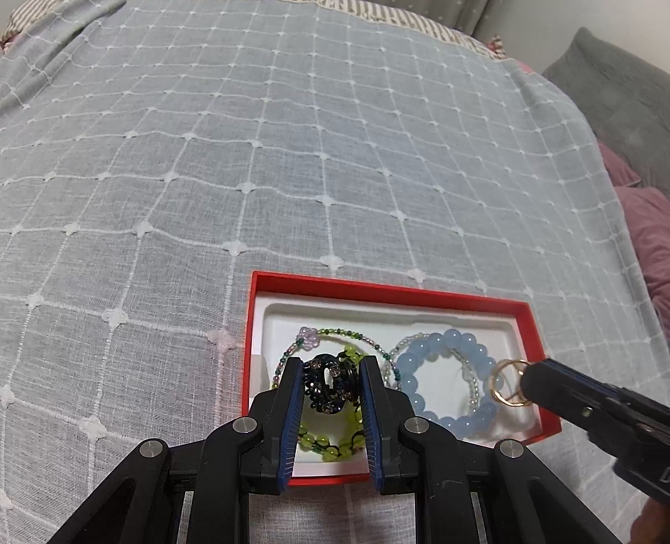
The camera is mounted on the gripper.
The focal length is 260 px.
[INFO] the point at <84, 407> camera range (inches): 4.7
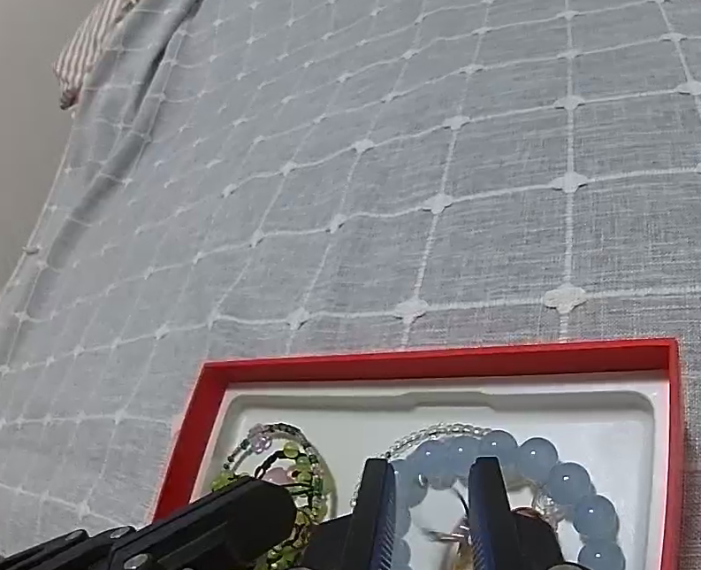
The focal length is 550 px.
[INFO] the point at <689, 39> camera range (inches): 10.8
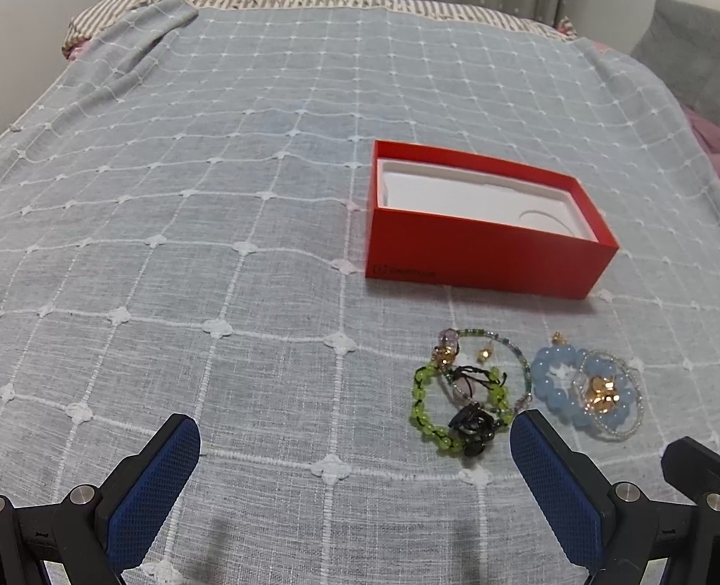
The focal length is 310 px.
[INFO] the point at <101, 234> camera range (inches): 10.0
